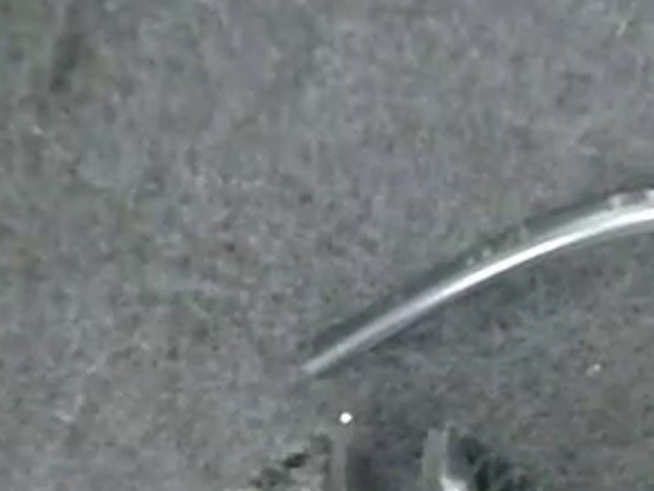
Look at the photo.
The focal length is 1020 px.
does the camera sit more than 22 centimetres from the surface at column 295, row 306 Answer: no
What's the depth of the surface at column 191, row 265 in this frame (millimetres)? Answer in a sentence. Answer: The estimated depth of the surface at column 191, row 265 from the camera is 121 millimetres.
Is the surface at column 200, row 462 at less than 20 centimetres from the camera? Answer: yes
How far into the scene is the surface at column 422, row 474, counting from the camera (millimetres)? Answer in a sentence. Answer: The surface at column 422, row 474 lies at roughly 125 millimetres from the camera.
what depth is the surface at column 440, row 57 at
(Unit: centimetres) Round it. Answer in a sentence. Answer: The camera is separated from the surface at column 440, row 57 by 11 centimetres.
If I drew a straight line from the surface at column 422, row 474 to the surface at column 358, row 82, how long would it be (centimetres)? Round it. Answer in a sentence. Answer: The 3D distance between the surface at column 422, row 474 and the surface at column 358, row 82 comes to 5 centimetres.
